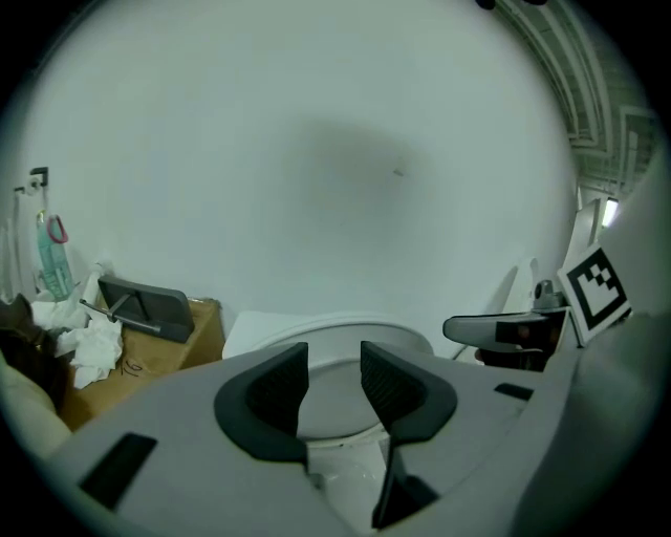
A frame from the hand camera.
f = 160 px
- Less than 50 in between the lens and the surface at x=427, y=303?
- Yes.
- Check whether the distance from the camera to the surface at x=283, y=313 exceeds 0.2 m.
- Yes.
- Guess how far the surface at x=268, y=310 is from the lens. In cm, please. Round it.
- 40 cm.
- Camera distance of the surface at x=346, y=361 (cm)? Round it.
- About 20 cm from the camera.
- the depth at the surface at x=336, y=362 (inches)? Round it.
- Approximately 8 in.
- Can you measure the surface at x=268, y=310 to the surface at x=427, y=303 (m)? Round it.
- Somewhere around 0.51 m.
